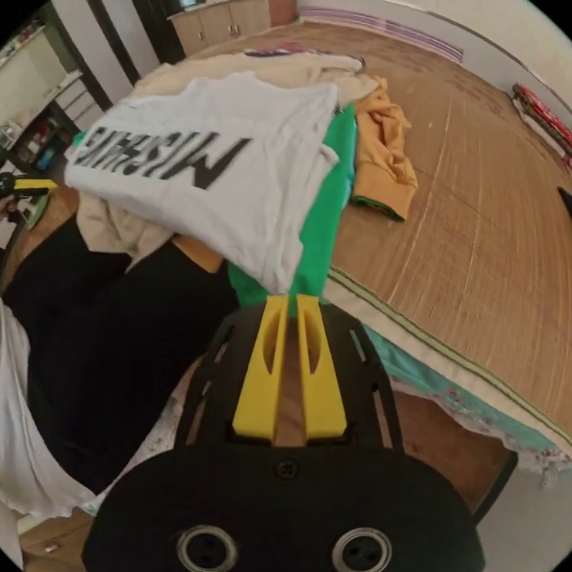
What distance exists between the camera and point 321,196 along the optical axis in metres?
0.27

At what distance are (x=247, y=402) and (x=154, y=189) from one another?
0.30 m

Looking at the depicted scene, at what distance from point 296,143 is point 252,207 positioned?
11.7cm

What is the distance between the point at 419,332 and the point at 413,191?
212 mm

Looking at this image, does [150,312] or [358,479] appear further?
[150,312]

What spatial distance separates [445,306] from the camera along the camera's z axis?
0.26 meters

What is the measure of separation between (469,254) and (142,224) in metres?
0.52

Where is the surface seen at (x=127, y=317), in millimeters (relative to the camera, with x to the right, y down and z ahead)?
(-207, 37, 237)

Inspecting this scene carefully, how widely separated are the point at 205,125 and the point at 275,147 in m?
0.14

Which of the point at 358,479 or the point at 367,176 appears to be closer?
the point at 358,479

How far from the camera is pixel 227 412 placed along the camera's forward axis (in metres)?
0.06

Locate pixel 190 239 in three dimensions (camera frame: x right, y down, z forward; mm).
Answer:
(-130, -65, 278)

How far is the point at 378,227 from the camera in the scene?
0.29m

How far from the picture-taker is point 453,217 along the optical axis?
0.30 metres

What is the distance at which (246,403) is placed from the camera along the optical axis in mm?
63

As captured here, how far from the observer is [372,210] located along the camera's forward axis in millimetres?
302

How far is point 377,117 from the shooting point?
1.064ft

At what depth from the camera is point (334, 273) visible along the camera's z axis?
0.890ft

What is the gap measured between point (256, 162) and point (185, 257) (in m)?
0.15

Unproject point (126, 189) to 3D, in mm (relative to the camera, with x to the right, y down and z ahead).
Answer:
(-237, -149, 257)
